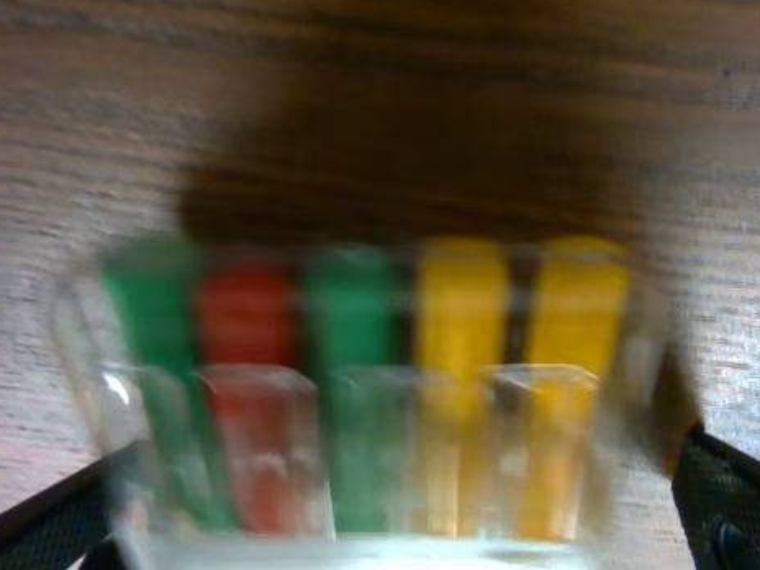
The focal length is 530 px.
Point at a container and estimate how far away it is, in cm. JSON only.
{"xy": [362, 400], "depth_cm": 6.4}
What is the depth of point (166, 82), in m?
0.068
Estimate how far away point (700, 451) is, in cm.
8.8
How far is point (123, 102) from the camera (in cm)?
7.0
